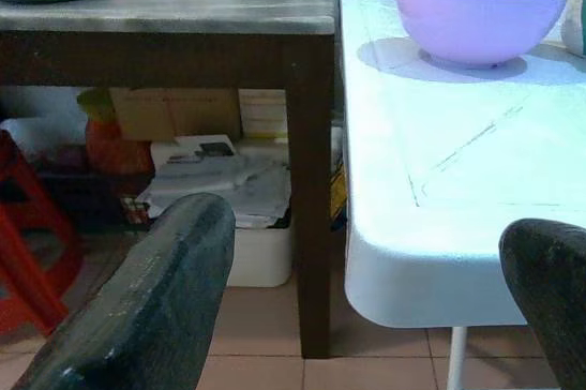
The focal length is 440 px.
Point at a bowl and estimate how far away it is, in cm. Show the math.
Location: (472, 18)
Edge pixels: (400, 14), (554, 23)
Apparent size = √((554 − 400)² + (23 − 14)²) = 154 px
Actual size ≈ 11.9 cm
Depth = focal length × actual size ÷ apparent size = 440 × 11.9 ÷ 154 = 34.0 cm
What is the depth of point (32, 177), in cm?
95.0
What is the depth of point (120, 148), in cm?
115.1
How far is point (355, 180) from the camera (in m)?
0.225
